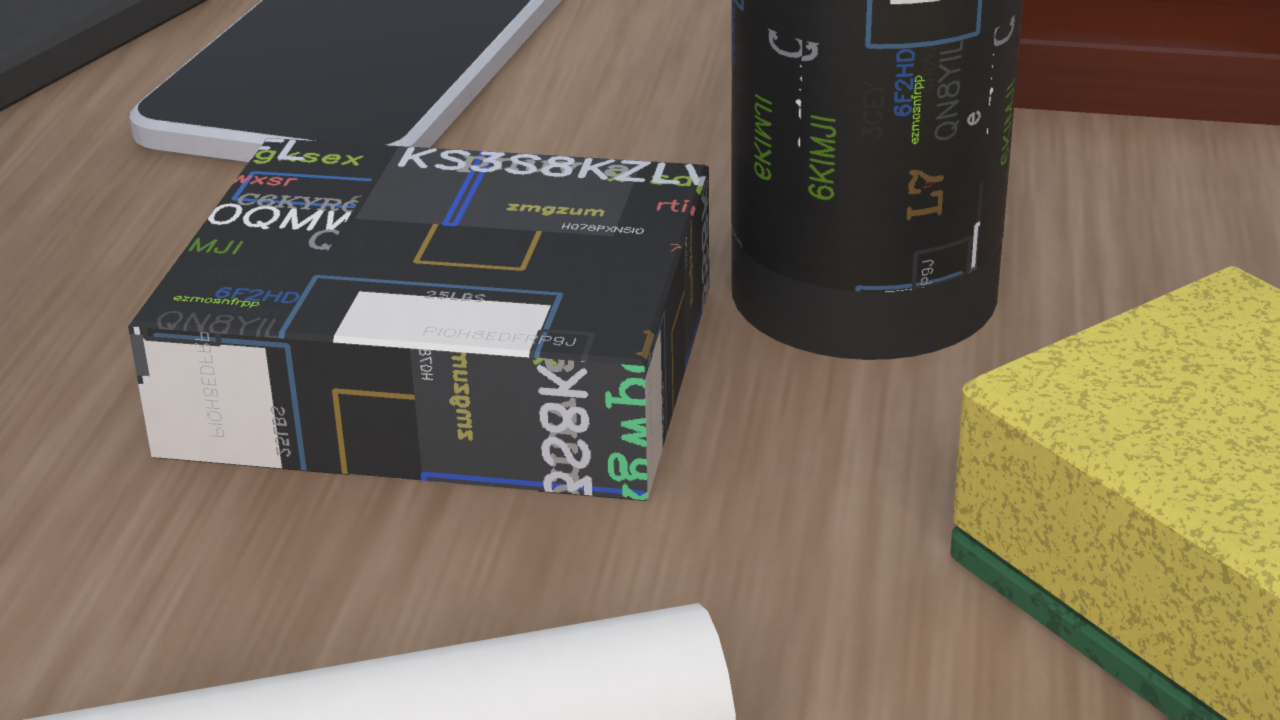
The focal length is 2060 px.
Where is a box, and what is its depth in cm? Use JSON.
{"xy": [432, 318], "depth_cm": 35.0}
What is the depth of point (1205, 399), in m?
0.313
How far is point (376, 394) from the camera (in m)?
0.350
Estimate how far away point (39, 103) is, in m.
0.494
